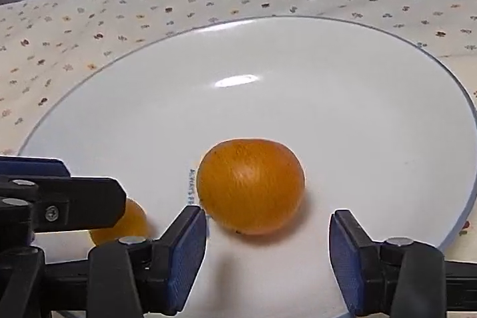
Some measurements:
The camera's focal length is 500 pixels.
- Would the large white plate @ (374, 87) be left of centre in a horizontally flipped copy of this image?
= yes
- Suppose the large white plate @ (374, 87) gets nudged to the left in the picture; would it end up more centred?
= yes
